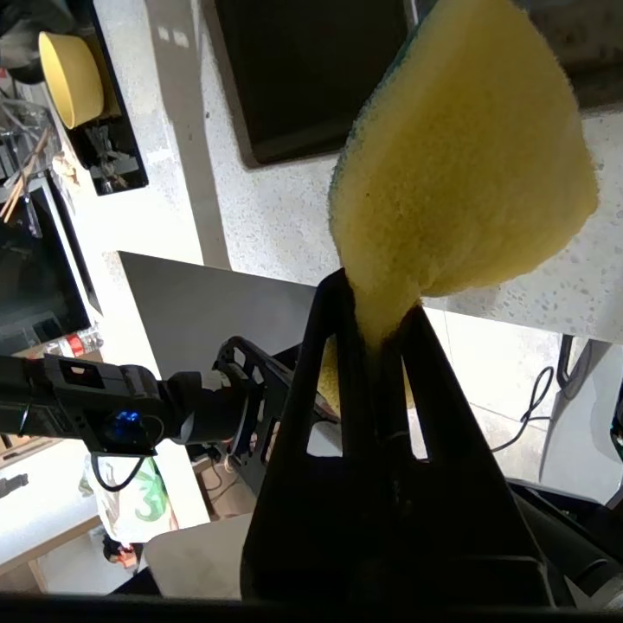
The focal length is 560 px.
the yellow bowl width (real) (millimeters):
74
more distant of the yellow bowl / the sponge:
yellow bowl
